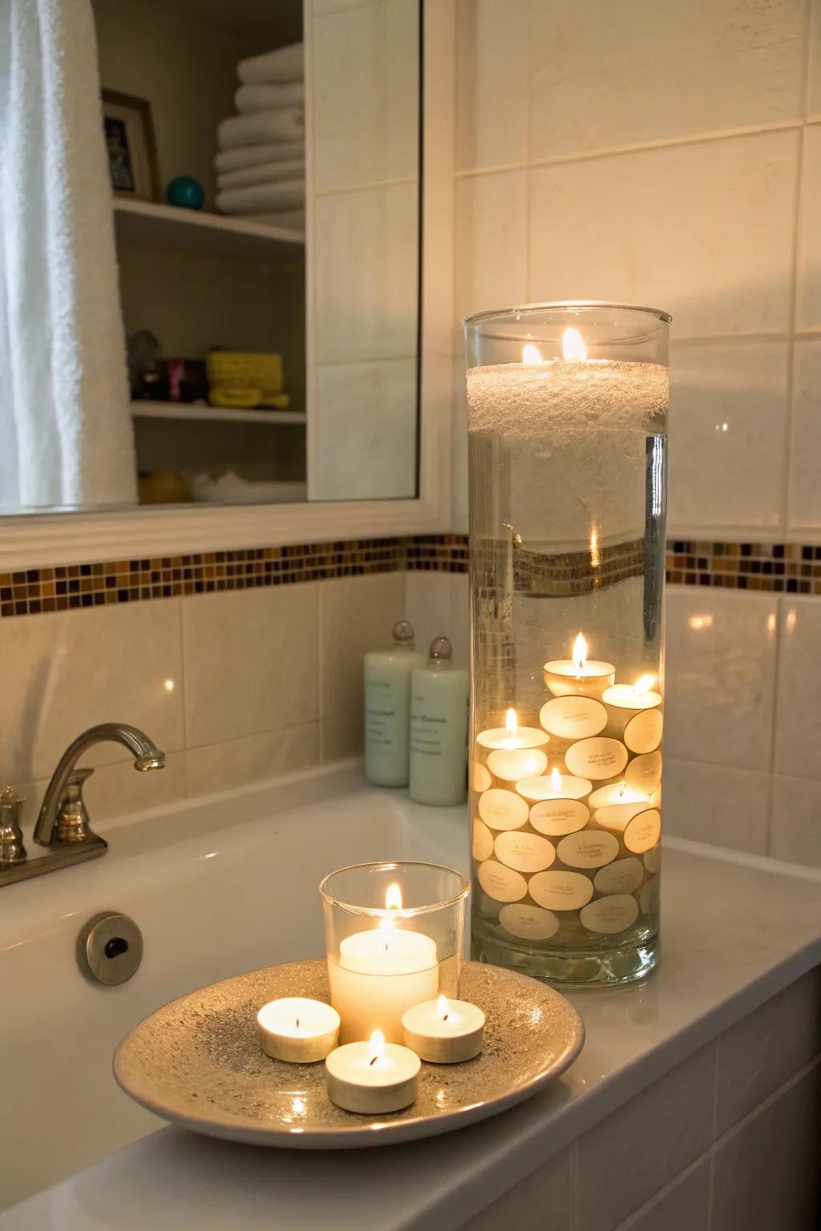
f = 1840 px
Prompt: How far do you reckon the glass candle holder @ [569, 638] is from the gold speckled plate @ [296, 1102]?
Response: 30.3 cm

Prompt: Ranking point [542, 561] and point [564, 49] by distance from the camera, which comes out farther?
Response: point [564, 49]

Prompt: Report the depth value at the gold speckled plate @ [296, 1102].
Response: 88.3 cm

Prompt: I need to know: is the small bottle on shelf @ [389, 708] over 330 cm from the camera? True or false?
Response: false

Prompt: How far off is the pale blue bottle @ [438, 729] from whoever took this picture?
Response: 135.0 cm

